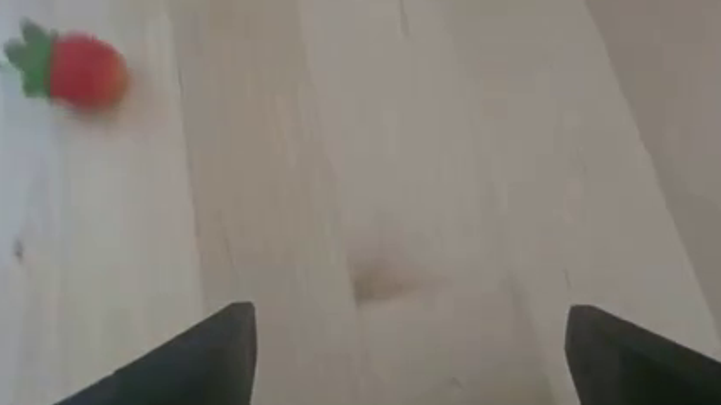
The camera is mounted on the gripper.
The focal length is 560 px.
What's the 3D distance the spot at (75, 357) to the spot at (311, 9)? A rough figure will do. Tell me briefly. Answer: The real-world distance between the spot at (75, 357) and the spot at (311, 9) is approximately 0.16m.
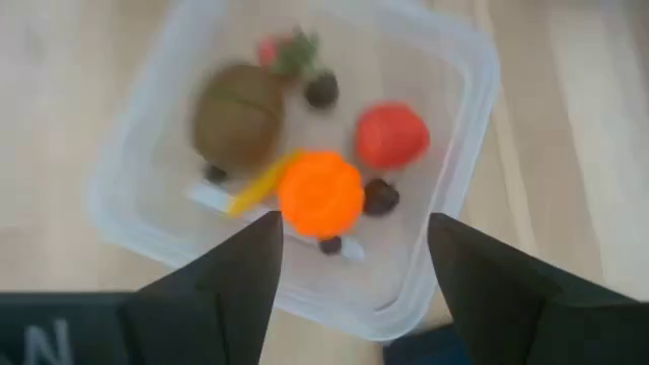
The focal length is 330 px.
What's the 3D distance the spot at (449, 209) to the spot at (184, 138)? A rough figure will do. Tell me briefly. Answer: The real-world distance between the spot at (449, 209) and the spot at (184, 138) is approximately 0.20m.
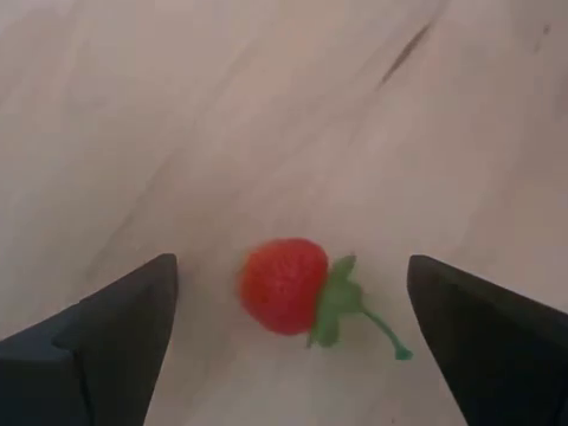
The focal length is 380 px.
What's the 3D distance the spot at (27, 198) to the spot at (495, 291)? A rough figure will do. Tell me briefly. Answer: The real-world distance between the spot at (27, 198) and the spot at (495, 291) is approximately 0.12m.
